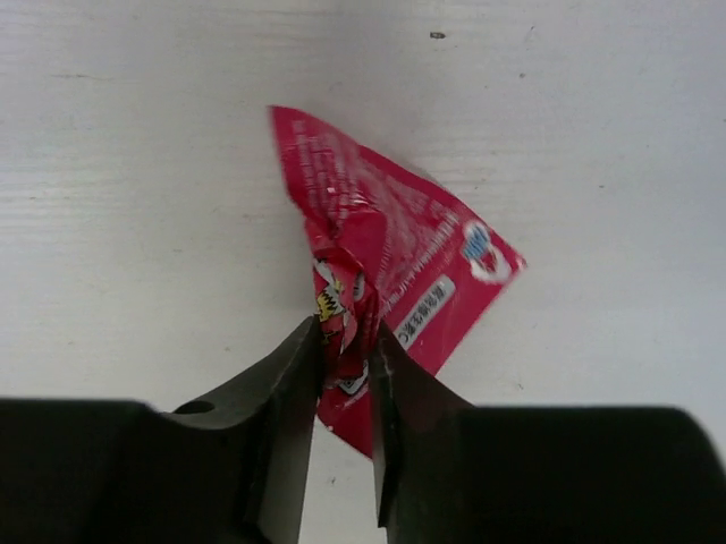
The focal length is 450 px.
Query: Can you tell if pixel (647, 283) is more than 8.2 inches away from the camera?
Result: no
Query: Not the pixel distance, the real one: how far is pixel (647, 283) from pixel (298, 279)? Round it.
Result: 5 inches
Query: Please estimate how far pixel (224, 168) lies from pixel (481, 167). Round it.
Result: 3 inches
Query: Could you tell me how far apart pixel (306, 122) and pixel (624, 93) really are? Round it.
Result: 4 inches
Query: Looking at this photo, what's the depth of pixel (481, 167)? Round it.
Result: 6 inches
